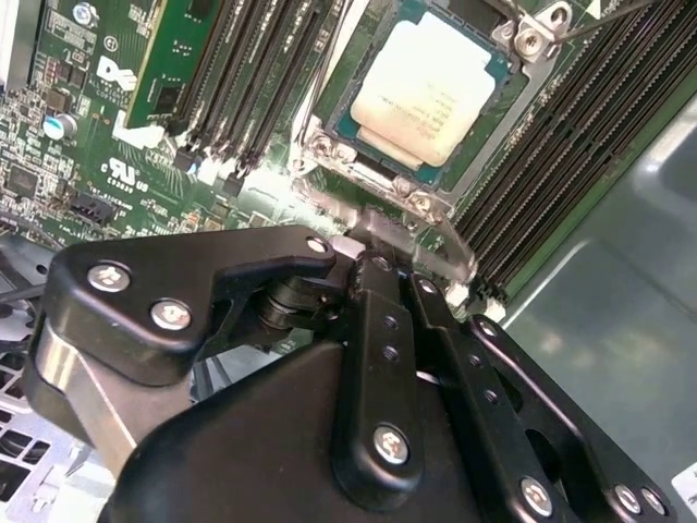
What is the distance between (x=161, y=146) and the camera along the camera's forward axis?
178 mm

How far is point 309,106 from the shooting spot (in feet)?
0.546

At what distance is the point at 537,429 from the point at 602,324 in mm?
77

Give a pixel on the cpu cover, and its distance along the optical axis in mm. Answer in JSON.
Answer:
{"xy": [501, 121], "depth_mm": 167}

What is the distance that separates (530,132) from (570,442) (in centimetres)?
12.1

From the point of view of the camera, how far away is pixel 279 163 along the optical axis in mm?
180

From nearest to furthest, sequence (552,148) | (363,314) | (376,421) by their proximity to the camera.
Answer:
1. (376,421)
2. (363,314)
3. (552,148)

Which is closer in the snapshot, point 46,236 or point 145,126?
point 145,126

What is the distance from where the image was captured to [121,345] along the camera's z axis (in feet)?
0.211

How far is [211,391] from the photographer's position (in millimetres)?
181

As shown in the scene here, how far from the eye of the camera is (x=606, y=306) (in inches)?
6.26

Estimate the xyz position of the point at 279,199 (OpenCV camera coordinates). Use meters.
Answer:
(-0.029, -0.026, 0.187)

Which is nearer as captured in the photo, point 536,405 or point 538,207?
point 536,405

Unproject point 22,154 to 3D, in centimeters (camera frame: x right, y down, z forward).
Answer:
(-13.7, -4.5, 18.1)

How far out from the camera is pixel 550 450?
0.096m

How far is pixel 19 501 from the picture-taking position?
0.571ft

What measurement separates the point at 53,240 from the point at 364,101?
0.514 ft

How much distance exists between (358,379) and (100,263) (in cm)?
4.7
